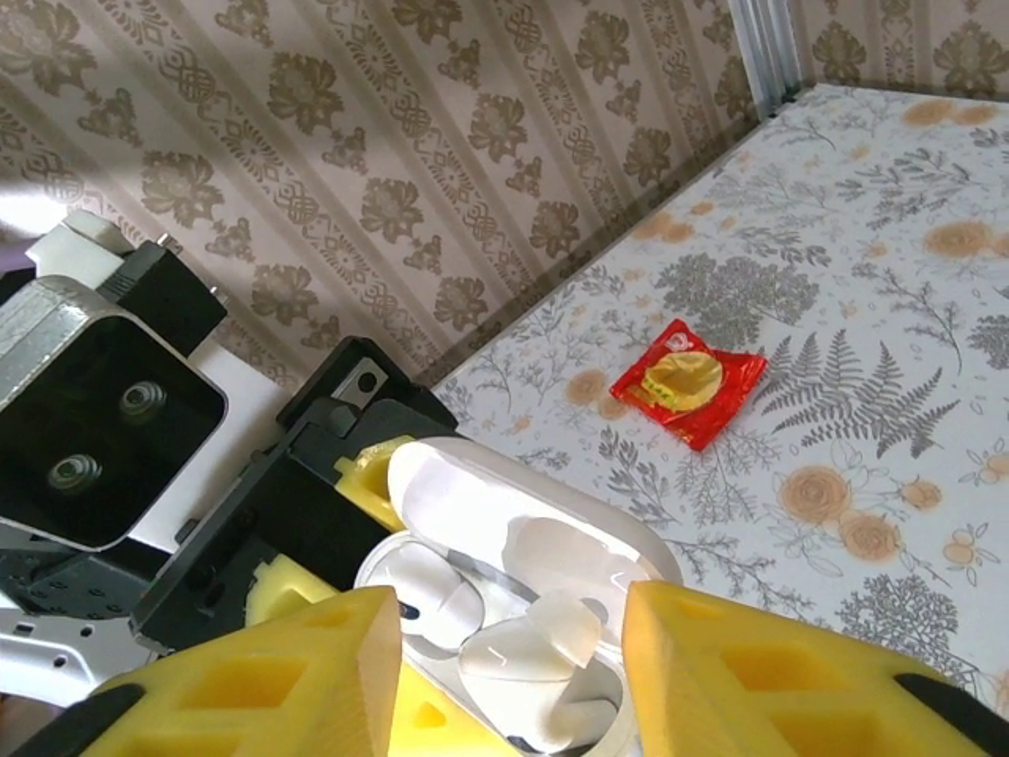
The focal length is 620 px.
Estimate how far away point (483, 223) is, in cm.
68.8
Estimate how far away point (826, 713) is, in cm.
5.8
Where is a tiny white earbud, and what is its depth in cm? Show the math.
Location: (521, 663)
Edges: (484, 715), (592, 656)
Size in pixels = √((592 − 484)² + (715 − 656)²) = 123 px
Physical size ≈ 2.0 cm
Distance = focal length × physical size / size in pixels = 620 × 2.0 / 123 = 10.1 cm
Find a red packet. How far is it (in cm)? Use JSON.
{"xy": [691, 387], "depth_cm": 47.3}
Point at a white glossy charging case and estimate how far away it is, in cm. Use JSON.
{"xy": [527, 536], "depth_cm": 10.2}
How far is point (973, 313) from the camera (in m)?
0.415
